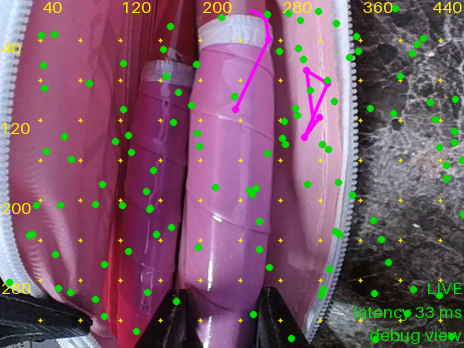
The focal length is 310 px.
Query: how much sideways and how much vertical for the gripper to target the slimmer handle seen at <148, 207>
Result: Roughly 0.9 in left and 1.1 in up.
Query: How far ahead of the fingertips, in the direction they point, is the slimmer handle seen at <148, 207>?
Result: 0.6 in forward.
